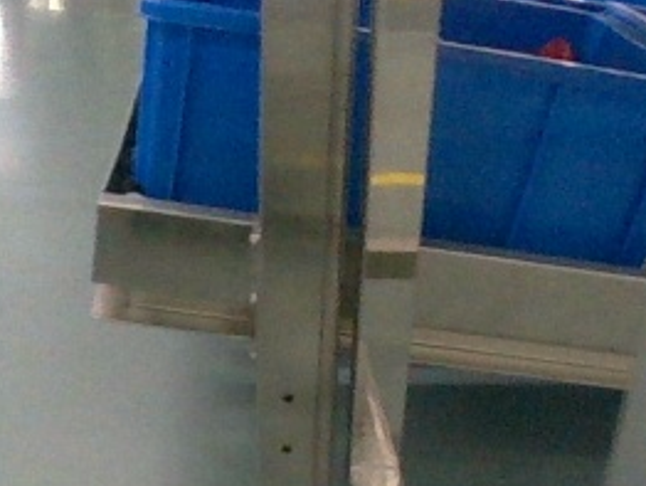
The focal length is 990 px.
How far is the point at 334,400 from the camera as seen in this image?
775 millimetres

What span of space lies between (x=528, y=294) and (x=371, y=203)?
0.699ft

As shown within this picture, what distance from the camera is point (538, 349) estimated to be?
84.7 centimetres

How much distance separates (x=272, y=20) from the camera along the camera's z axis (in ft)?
2.192

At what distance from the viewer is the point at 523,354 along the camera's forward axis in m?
0.848

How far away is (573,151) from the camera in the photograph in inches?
32.74

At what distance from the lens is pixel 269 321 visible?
0.742 meters

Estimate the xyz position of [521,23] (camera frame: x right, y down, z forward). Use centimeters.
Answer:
(20.6, -22.6, 111.7)

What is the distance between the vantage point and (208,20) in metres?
0.754

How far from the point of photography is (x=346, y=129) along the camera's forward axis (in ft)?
2.303

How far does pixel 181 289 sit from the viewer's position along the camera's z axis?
797mm

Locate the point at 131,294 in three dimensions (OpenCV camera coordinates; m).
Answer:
(-0.157, 0.043, 0.805)

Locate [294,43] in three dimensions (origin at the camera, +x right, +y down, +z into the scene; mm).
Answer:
(-20, -127, 672)
